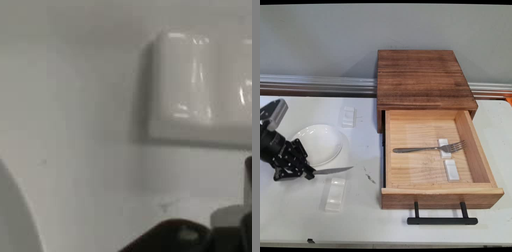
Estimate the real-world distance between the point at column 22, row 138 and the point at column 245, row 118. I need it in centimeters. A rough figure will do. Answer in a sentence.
A string stretched from the point at column 22, row 138 to the point at column 245, row 118 would measure 9 centimeters.
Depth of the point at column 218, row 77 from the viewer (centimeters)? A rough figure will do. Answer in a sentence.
From the viewpoint of this photo, the point at column 218, row 77 is 29 centimeters away.
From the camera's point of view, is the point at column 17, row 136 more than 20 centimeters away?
yes
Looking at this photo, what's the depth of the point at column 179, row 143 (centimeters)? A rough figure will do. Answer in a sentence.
The point at column 179, row 143 appears at a camera distance of 30 centimeters.
